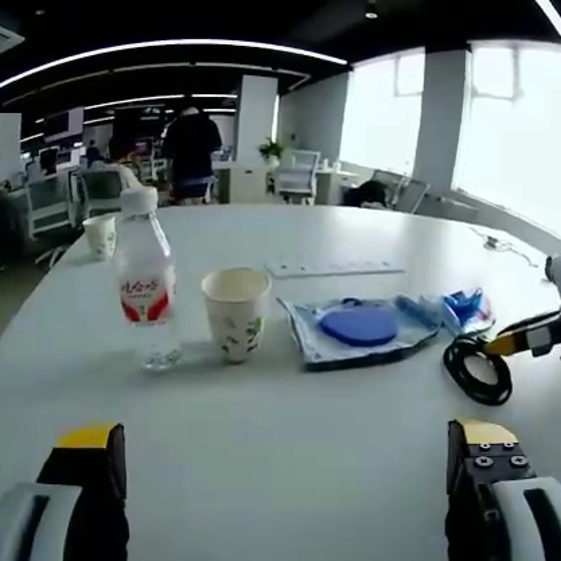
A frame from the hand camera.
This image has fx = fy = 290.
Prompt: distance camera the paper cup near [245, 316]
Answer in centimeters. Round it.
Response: Approximately 26 cm.

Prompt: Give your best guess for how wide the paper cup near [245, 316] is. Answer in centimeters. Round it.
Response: Just about 6 cm.

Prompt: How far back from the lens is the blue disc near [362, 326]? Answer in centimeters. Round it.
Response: About 35 cm from the camera.

